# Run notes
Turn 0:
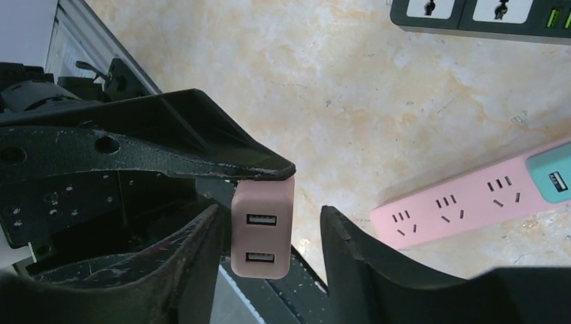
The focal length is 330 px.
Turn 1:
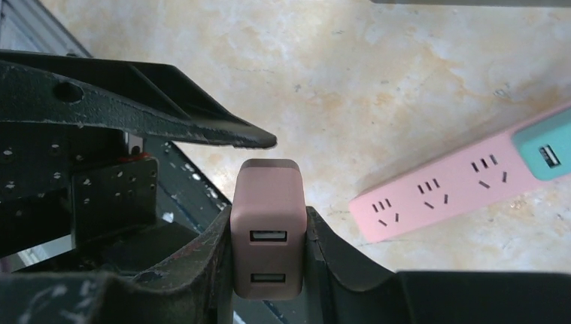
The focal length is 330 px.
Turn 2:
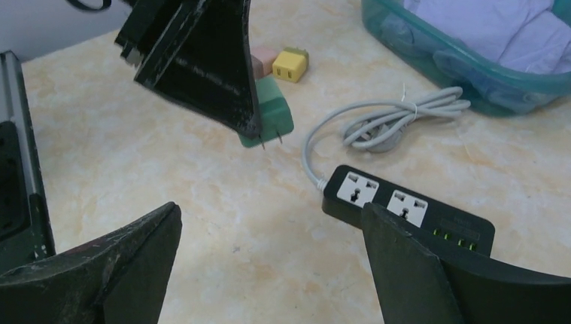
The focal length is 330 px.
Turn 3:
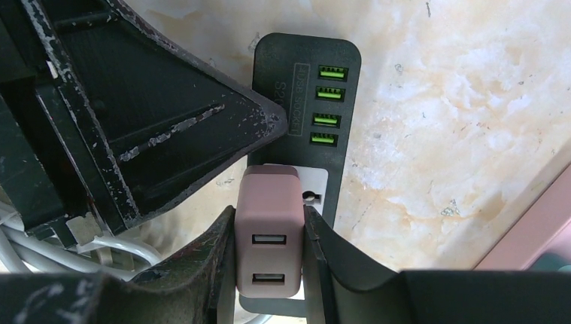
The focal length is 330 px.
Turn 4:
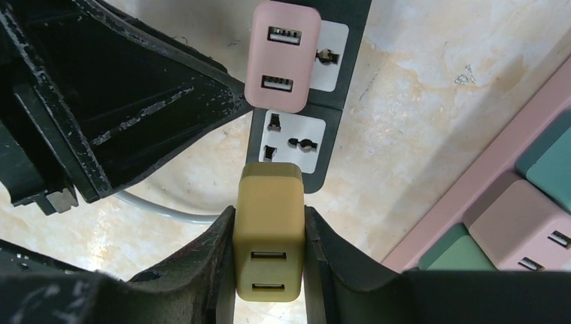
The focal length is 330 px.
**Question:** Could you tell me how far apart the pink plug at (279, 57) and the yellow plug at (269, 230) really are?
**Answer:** 65 millimetres

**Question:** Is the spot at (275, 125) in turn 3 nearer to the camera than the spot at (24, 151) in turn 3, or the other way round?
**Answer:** The spot at (24, 151) in turn 3

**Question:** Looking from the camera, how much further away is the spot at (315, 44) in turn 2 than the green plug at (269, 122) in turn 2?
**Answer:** 306 millimetres

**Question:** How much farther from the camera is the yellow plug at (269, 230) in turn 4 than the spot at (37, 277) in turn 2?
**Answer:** 44 millimetres

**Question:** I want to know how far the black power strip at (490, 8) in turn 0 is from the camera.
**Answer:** 236 millimetres

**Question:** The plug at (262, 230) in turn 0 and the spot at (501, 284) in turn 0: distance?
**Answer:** 106 millimetres

